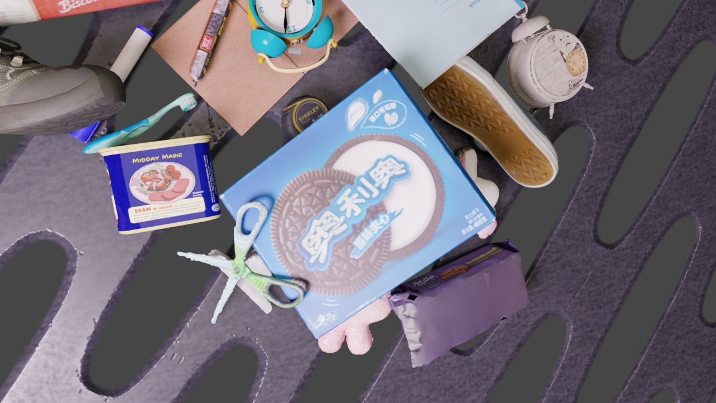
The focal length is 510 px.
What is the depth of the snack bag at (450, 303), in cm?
66.0
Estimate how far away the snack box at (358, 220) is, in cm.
56.8
